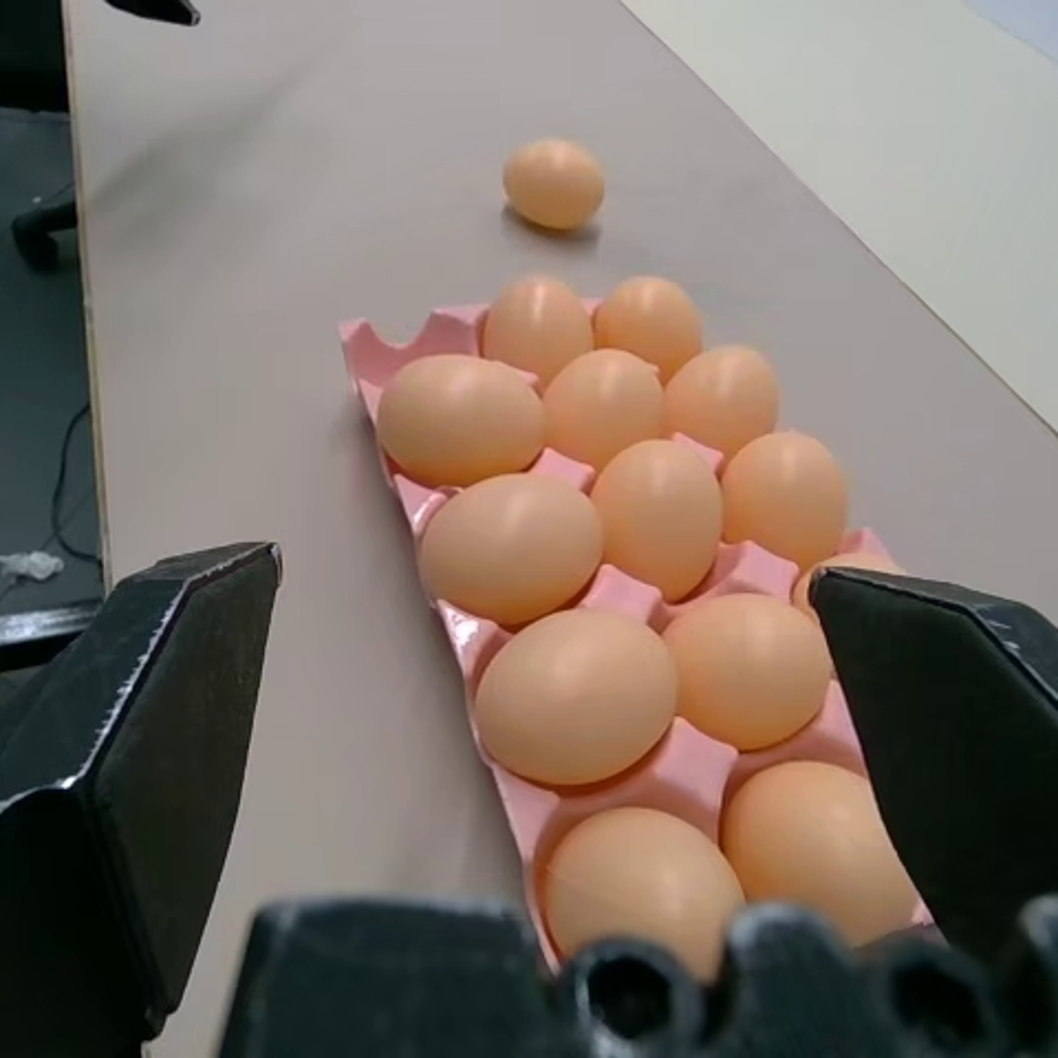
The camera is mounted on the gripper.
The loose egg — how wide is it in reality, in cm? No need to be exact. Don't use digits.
Five centimetres.
